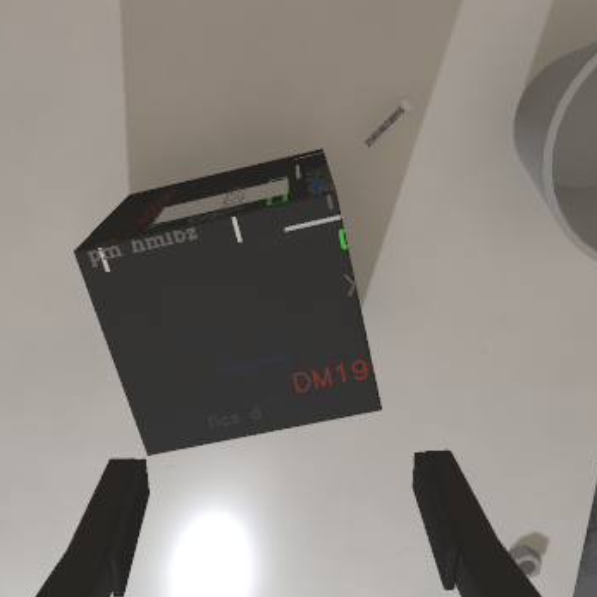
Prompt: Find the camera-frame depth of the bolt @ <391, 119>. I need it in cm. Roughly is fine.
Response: 29cm

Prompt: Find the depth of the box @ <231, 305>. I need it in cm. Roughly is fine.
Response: 24cm

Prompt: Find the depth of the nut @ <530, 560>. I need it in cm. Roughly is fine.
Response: 38cm

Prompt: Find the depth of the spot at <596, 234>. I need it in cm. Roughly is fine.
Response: 26cm

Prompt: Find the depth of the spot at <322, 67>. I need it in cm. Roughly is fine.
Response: 29cm

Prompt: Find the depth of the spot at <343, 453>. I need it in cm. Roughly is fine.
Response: 36cm

